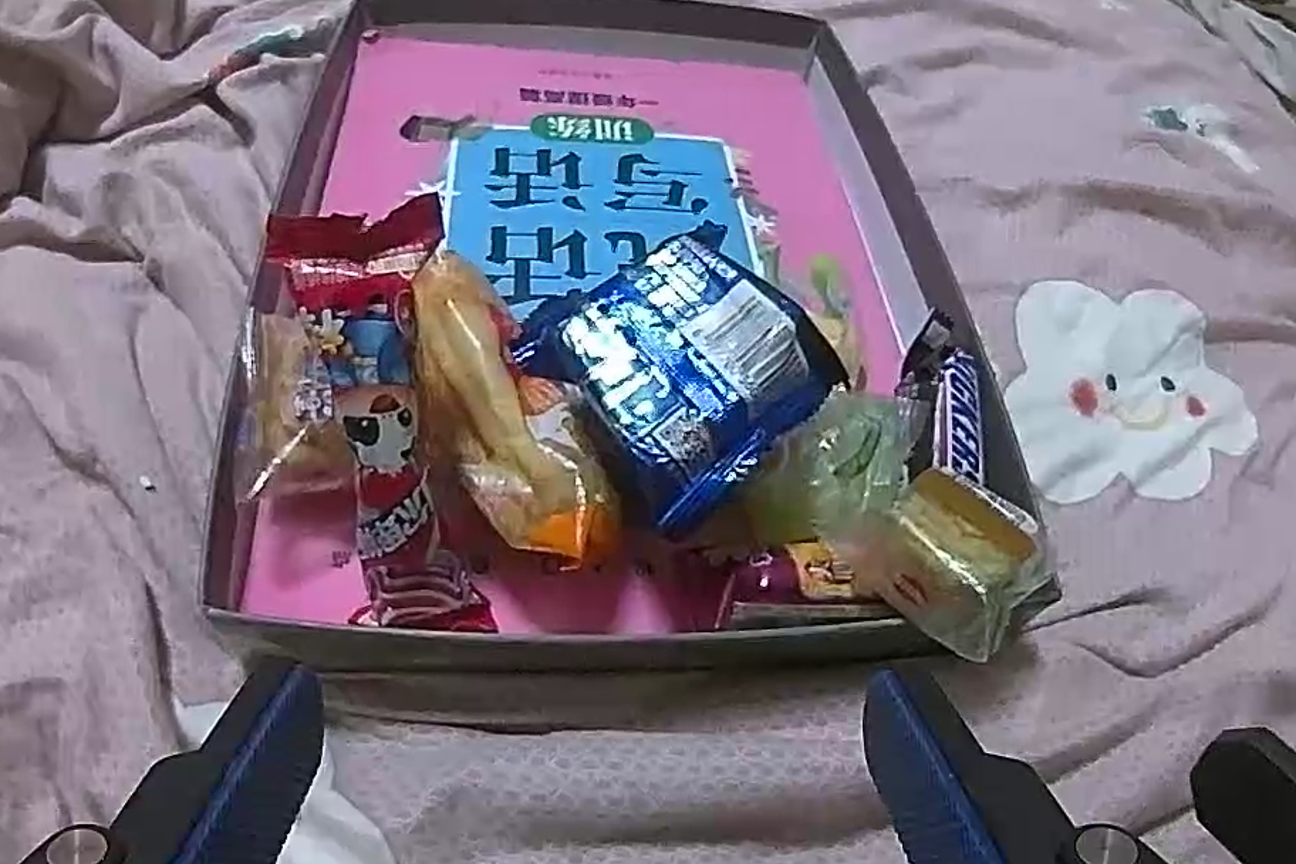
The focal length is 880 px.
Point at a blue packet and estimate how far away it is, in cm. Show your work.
Position in the image: (687, 355)
Endpoints: (611, 279), (762, 458)
Size in the image = √((762 - 611)² + (458 - 279)²) = 234 px
Real size ≈ 5.9 cm
Distance from the camera = focal length × real size / size in the image = 880 × 5.9 / 234 = 22.2 cm
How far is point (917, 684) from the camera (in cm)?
10.7
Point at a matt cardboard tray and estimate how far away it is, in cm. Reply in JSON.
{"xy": [576, 131], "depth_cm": 35.1}
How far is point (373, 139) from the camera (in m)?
0.333
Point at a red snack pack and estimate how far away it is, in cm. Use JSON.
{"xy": [347, 272], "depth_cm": 17.6}
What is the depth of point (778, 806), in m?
0.207
